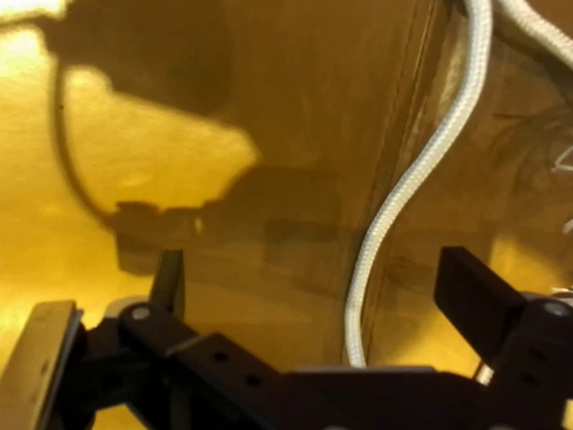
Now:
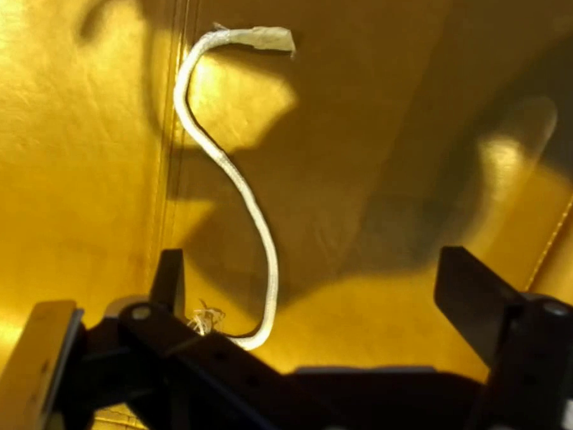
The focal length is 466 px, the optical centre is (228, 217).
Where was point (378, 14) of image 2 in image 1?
out of view
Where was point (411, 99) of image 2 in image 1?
out of view
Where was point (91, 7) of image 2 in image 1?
out of view
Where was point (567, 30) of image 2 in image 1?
out of view
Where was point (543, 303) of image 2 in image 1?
on the gripper
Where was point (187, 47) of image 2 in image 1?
out of view
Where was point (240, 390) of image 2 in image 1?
on the gripper
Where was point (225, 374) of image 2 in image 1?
on the gripper
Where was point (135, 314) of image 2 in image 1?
on the gripper
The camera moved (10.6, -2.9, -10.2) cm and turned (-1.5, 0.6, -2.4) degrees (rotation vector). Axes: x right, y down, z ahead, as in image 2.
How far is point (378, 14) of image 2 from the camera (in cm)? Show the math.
Same point in image 1: out of view, so can't triangulate
Estimated depth ≈ 23.1 cm
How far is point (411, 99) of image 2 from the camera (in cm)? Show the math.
Same point in image 1: out of view, so can't triangulate
Estimated depth ≈ 23.9 cm
